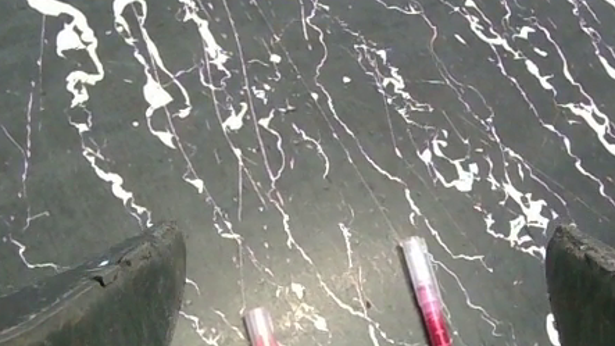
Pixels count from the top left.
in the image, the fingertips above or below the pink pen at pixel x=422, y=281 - above
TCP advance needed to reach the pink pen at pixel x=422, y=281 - 90 millimetres
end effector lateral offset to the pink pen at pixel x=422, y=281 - 31 millimetres right
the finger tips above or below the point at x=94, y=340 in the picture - above
